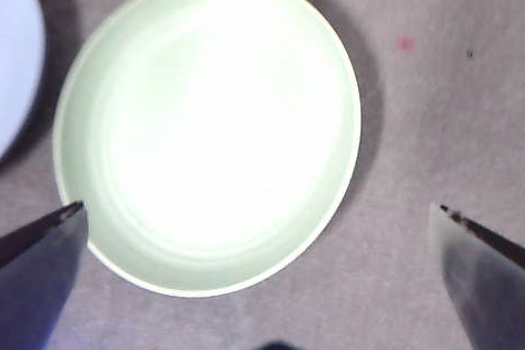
1. Is the green plate at (207, 131) on the gripper's right or left side?
[A] left
[B] right
A
2. How far is the green plate at (207, 131) in front of your fingers, counting only the direction they point?
[A] 62 mm
[B] 112 mm
[C] 201 mm
C
